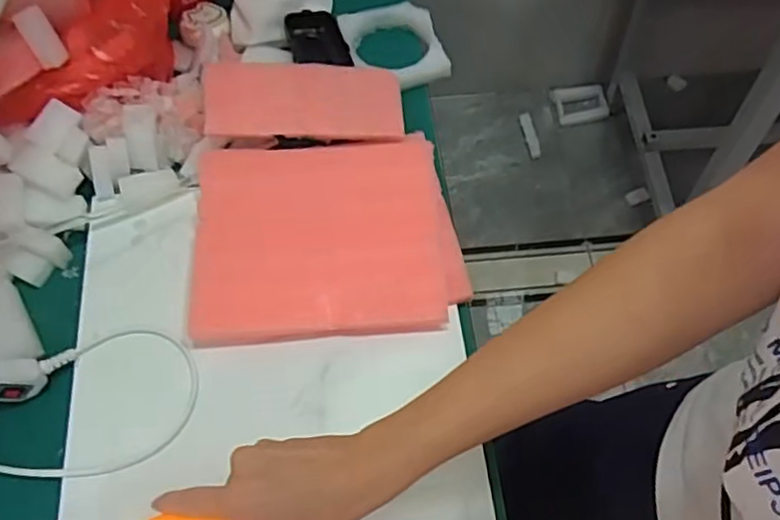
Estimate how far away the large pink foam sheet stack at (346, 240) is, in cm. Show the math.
Endpoints: (189, 285), (470, 287)
Physical span ≈ 22.9 cm
Span in pixels = √((470 - 189)² + (287 - 285)²) = 281 px
Focal length ≈ 660 px
Depth = focal length × physical span / span in pixels = 660 × 22.9 / 281 = 53.8 cm
